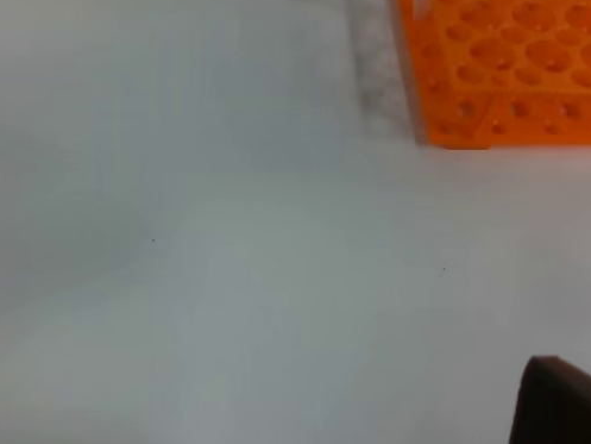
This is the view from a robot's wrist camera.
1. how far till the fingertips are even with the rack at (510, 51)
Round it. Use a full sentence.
Projected onto the approach axis, the distance from the fingertips to the rack at (510, 51) comes to 0.35 metres.
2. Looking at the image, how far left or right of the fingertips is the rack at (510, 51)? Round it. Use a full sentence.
Measured left/right from the fingertips, the rack at (510, 51) sits 0.17 metres right.
